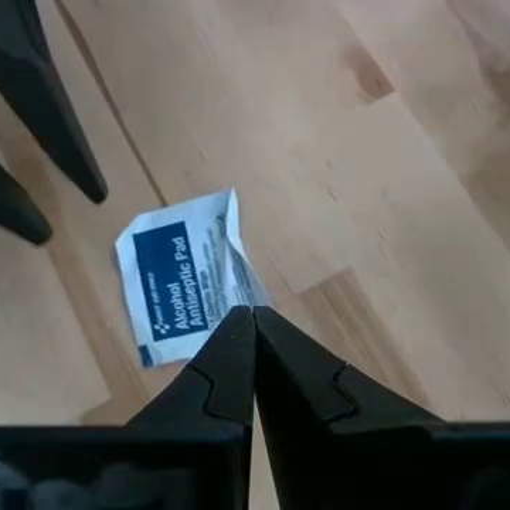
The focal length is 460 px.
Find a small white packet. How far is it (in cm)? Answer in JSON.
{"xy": [189, 276], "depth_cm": 15.3}
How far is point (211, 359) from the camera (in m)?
0.079
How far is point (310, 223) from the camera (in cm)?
15.1
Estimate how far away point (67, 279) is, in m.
0.160
